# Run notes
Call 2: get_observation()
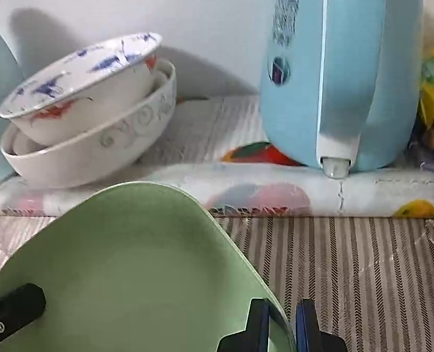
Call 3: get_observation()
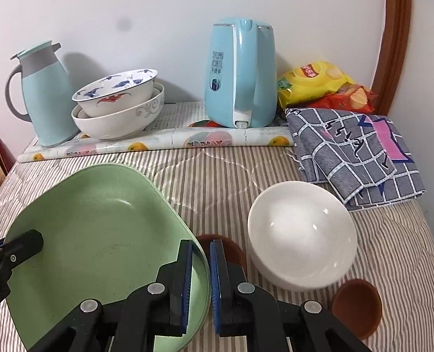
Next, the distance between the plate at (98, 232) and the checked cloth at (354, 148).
38.1 cm
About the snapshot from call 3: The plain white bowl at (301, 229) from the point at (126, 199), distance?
19.6 cm
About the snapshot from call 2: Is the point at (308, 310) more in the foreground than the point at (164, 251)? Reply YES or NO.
YES
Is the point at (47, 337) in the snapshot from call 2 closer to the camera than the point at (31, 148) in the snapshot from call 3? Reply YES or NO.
YES
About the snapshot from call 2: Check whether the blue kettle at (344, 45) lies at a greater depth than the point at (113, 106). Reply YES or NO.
NO
